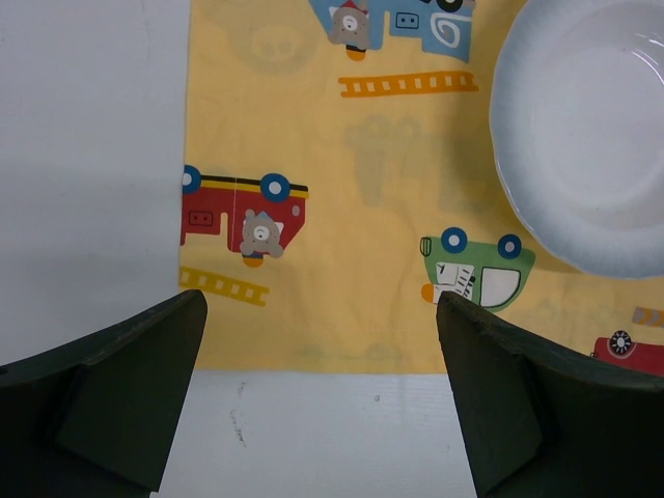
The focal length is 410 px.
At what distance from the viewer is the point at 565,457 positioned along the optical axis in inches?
2.66

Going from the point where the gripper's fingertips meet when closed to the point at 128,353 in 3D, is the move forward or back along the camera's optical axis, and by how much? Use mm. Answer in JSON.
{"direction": "back", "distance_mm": 54}

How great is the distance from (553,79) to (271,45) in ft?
0.604

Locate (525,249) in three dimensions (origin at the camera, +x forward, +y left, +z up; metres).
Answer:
(0.285, -0.135, 0.004)

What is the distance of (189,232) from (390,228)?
128mm

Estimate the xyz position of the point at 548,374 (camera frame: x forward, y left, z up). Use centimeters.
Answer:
(7.3, -3.9, -2.2)

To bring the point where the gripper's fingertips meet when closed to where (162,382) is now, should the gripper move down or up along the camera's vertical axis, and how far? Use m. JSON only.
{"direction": "down", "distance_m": 0.020}

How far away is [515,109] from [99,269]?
0.268 meters

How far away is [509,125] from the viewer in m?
0.239

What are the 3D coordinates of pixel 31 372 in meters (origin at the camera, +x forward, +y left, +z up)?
(0.074, 0.056, -0.022)

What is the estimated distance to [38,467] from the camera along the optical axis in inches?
2.71

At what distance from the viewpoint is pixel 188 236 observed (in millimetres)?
250

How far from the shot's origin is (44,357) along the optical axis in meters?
0.085

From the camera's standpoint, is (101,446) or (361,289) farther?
(361,289)

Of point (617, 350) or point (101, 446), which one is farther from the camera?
point (617, 350)

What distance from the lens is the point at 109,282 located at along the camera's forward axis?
0.246 meters

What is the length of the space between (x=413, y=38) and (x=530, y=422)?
250 millimetres

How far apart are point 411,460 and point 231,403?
0.439 feet

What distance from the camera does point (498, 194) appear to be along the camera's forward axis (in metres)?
0.279

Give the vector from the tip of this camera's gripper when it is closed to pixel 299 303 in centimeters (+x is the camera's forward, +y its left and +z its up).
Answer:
(11.5, 1.7, -1.5)

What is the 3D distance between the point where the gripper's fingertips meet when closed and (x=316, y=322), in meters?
0.121

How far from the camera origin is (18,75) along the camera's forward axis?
0.229 m

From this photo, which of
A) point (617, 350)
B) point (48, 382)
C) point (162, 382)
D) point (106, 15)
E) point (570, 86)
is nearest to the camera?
point (48, 382)

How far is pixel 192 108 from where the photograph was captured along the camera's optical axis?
0.801 ft

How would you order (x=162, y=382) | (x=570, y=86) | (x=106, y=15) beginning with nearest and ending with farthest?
(x=162, y=382)
(x=106, y=15)
(x=570, y=86)

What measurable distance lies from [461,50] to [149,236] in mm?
233

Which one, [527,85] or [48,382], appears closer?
[48,382]
